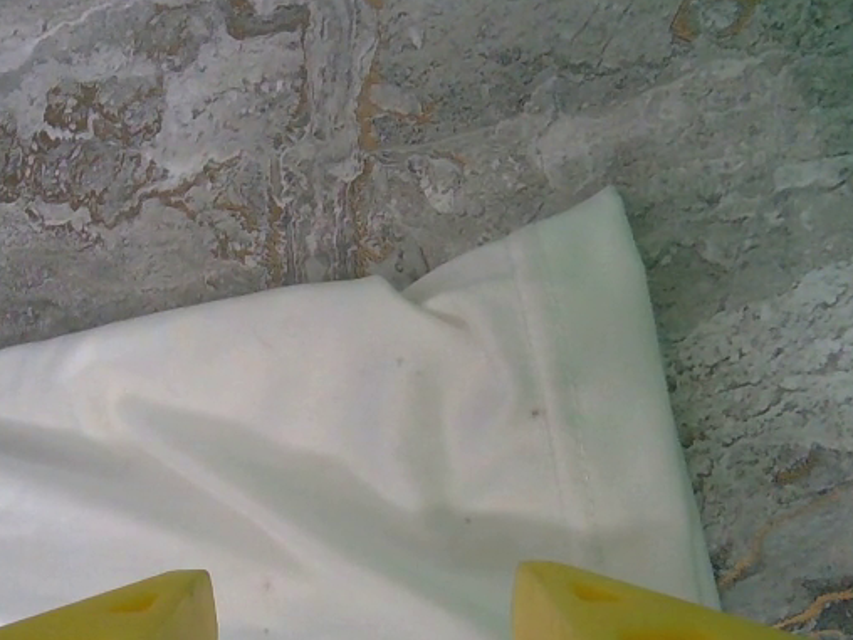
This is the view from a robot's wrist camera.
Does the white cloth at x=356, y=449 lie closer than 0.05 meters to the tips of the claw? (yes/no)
no
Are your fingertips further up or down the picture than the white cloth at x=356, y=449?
down
